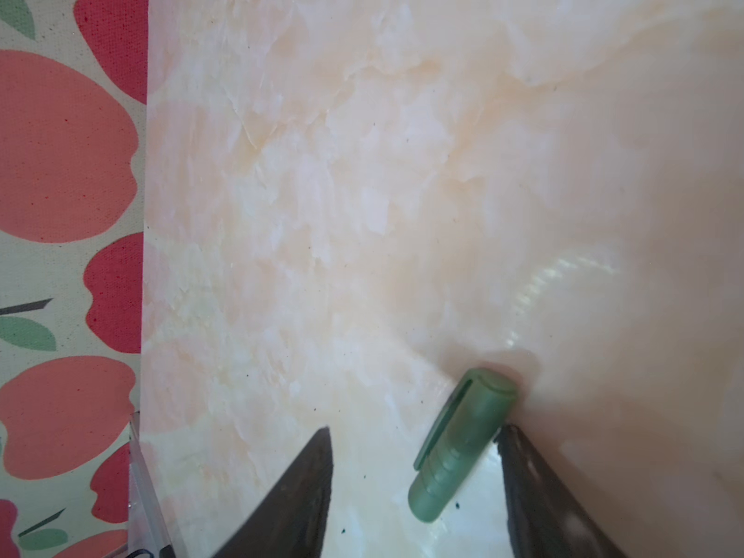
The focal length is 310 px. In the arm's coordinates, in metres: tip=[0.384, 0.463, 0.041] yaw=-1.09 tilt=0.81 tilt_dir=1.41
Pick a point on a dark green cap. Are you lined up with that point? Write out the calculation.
Dark green cap: at (463, 445)
Where the gripper would land, going straight down: (442, 421)
Error right in the image ≈ 0.009 m
Error up in the image ≈ -0.004 m
Image right, in the arm's axes = (cos(yaw), sin(yaw)) = (cos(-1.09), sin(-1.09)) = (0.462, -0.887)
Image up, in the arm's axes = (-sin(yaw), cos(yaw)) = (0.887, 0.462)
Move = error right × image right + error up × image up = 0.009 × (0.462, -0.887) + (-0.004) × (0.887, 0.462) = (0.001, -0.010) m
New position = tip + move = (0.384, 0.463) + (0.001, -0.010) = (0.385, 0.453) m
Distance to move = √(0.001² + (-0.010)²) = 0.010 m
Lined up (within 0.02 m)? 0.010 < 0.02, so yes
